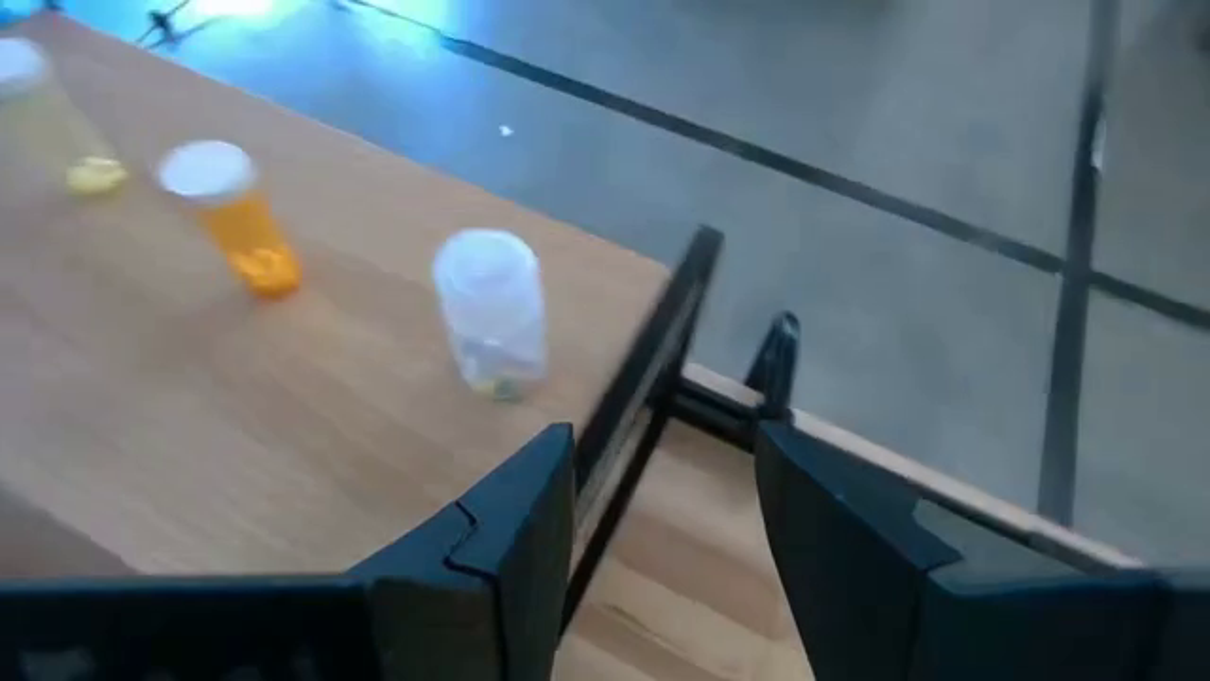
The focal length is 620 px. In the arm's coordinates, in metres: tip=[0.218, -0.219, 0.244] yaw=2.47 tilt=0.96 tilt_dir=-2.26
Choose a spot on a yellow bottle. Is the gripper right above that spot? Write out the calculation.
Yellow bottle: at (208, 169)
Where the gripper would land: (619, 653)
Gap right in the picture ≈ -0.149 m
Gap up in the picture ≈ 0.117 m
Picture right, in the arm's axes = (cos(yaw), sin(yaw)) = (cos(2.47), sin(2.47)) = (-0.783, 0.622)
Picture up, in the arm's axes = (-sin(yaw), cos(yaw)) = (-0.622, -0.783)
Move = gap right × picture right + gap up × picture up = -0.149 × (-0.783, 0.622) + 0.117 × (-0.622, -0.783) = (0.044, -0.184) m
Goal = tip + move = (0.218, -0.219) + (0.044, -0.184) = (0.262, -0.403) m
Distance to move = √(0.044² + (-0.184)²) = 0.189 m
Lined up (within 0.02 m)? 0.189 ≥ 0.02, so no
